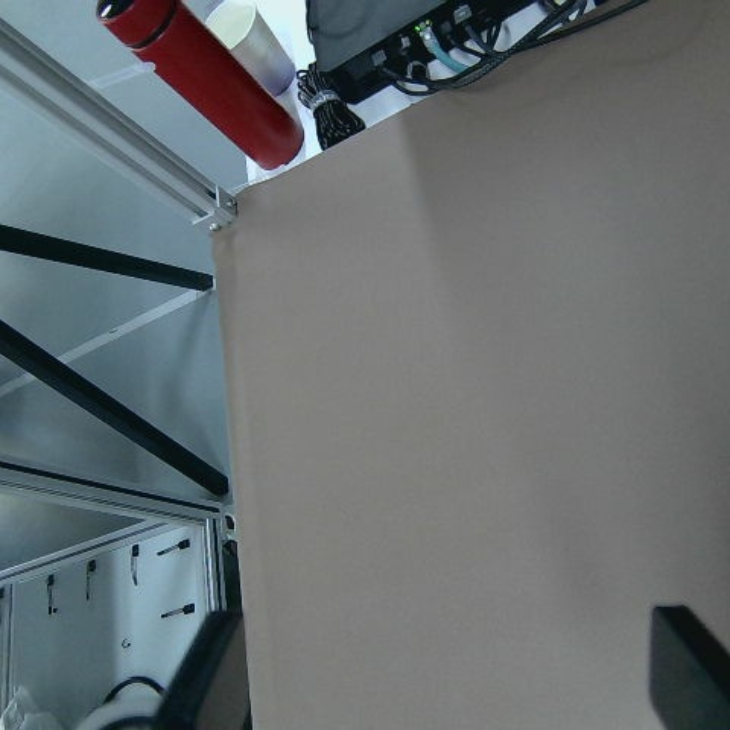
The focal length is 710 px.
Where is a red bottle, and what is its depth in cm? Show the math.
Location: (165, 34)
Edges: (181, 95), (224, 48)
Size in pixels = sqrt((224 - 181)^2 + (95 - 48)^2) = 64 px
True size: about 5.8 cm
Distance from the camera = focal length * true size / size in pixels = 710 * 5.8 / 64 = 64.3 cm
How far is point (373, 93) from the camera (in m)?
0.72
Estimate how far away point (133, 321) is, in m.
2.05
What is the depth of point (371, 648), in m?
0.48
